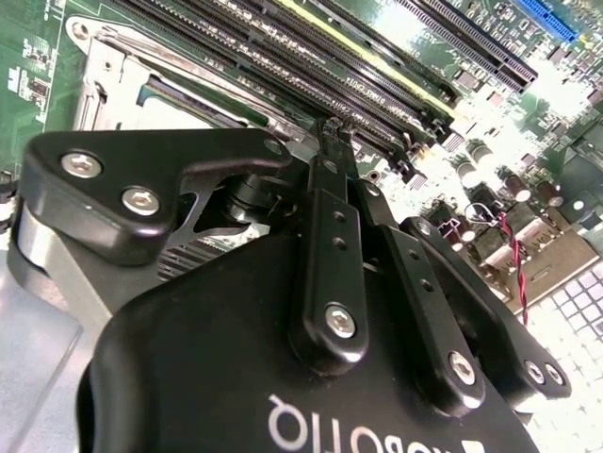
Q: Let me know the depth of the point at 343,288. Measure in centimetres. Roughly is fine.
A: I'd estimate 8 cm.
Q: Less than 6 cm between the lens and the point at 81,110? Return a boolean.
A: false
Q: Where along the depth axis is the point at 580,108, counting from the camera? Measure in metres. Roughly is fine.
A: Roughly 0.15 m from the viewpoint.
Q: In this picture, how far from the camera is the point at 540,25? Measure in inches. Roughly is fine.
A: About 5 in.
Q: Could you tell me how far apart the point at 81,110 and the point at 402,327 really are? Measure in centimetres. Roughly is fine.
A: I'd say 14 cm.
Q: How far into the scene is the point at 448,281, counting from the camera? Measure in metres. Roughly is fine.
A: 0.11 m from the camera.
